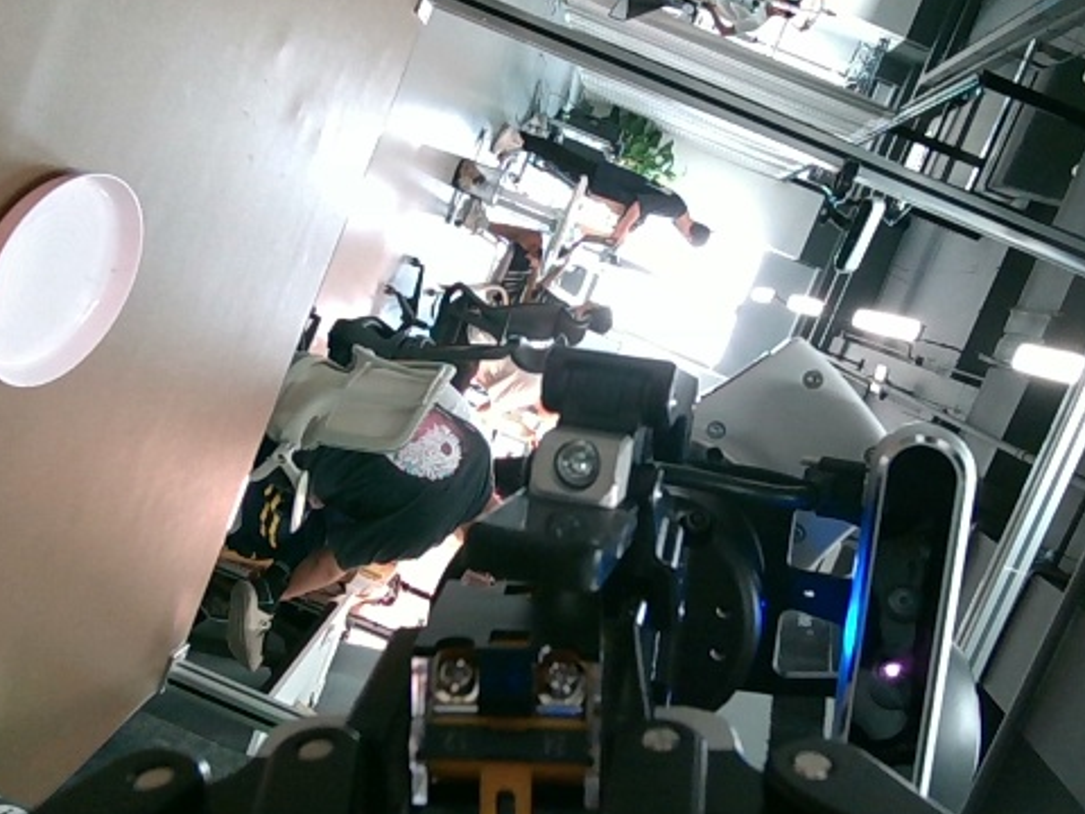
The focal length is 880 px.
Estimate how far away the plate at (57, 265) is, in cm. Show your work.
Real span ≈ 18.6 cm
Edges: (1, 381), (104, 174)
Span in pixels = sqrt((104 - 1)^2 + (381 - 174)^2) = 231 px
Depth = focal length * real span / span in pixels = 880 * 18.6 / 231 = 70.9 cm
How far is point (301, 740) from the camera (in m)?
0.118
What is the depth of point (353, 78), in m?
1.220
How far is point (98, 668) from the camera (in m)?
1.157
